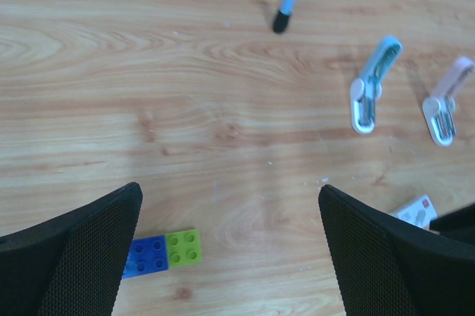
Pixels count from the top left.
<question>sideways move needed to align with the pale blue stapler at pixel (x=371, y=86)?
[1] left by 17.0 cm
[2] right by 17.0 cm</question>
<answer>[2]</answer>
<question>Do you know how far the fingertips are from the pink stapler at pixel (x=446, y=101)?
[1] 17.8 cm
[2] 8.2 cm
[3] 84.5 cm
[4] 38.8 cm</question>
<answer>[4]</answer>
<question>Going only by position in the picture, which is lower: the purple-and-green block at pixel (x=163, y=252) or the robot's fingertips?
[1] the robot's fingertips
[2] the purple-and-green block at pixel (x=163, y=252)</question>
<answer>[2]</answer>
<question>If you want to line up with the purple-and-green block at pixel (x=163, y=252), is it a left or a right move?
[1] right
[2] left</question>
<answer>[2]</answer>
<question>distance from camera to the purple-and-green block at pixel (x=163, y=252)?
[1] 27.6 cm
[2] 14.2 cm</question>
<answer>[1]</answer>
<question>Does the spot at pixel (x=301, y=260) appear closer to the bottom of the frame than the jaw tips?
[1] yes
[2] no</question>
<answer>[1]</answer>
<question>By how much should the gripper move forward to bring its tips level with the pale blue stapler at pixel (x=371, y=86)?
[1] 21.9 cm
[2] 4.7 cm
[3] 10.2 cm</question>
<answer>[1]</answer>
